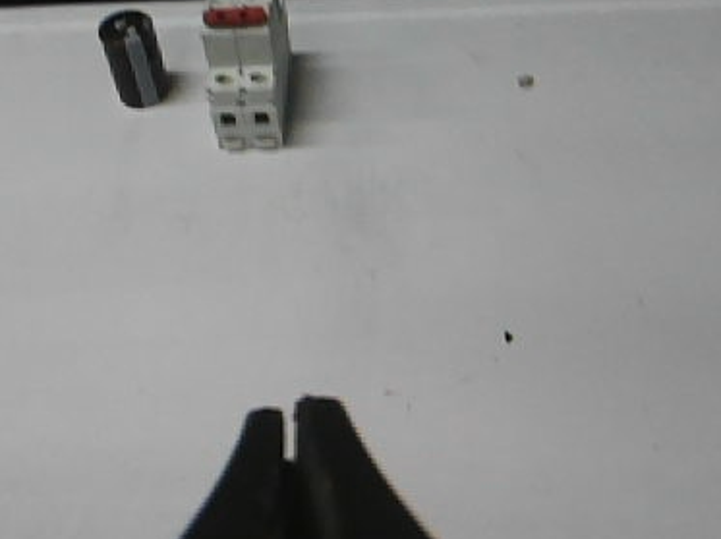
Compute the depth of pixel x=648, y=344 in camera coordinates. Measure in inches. 16.4 inches
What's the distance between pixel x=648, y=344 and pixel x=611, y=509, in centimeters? 7.8 centimeters
